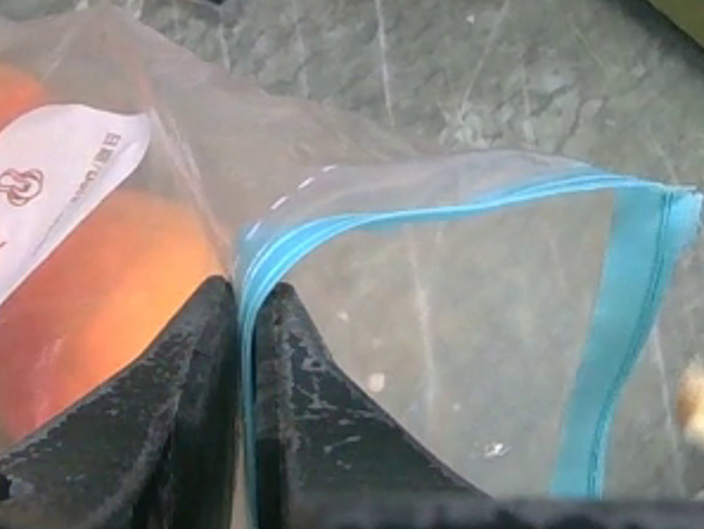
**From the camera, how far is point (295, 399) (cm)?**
That's 10.0 cm.

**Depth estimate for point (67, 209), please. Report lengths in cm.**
24.9 cm, roughly.

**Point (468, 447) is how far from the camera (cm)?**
Around 42.5 cm.

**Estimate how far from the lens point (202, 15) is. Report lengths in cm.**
Estimated at 39.4 cm.

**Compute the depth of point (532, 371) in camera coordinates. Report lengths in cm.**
Looks like 44.7 cm.

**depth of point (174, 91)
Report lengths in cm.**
Point (174, 91) sits about 37.8 cm away.

